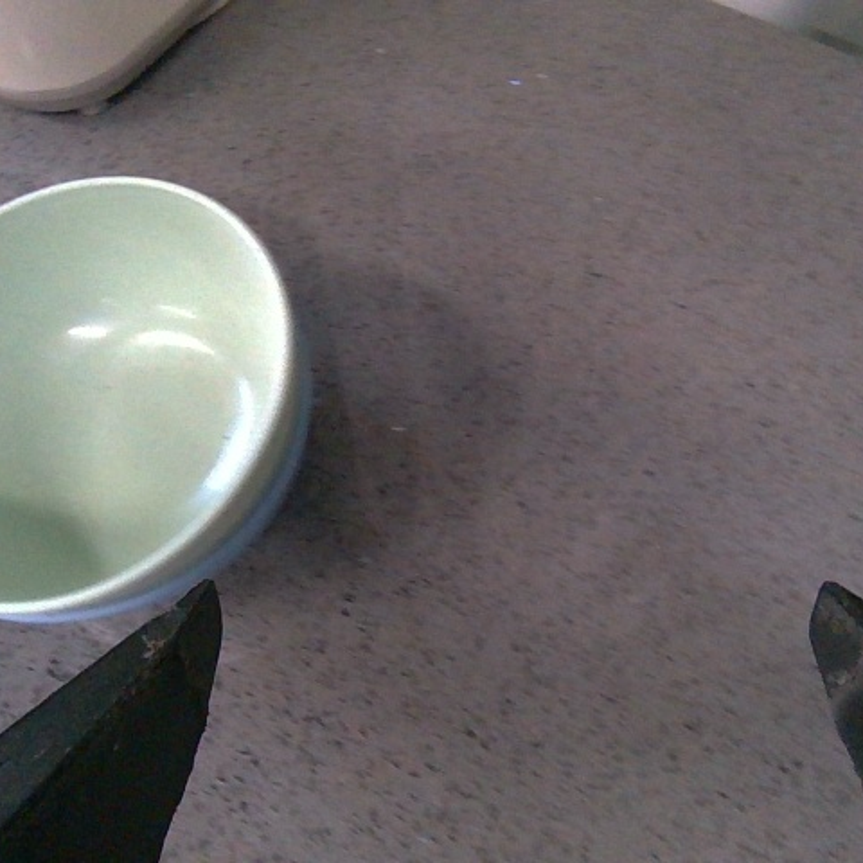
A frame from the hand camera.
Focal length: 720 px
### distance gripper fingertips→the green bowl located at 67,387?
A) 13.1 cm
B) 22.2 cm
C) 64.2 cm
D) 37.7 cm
B)

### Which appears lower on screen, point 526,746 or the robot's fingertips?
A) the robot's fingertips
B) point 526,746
B)

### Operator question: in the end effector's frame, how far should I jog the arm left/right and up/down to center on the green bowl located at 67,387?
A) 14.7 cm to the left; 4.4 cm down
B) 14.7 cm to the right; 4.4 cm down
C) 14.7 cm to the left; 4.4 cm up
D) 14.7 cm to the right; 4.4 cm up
A)

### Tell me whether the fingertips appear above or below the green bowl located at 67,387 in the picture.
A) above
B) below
B)

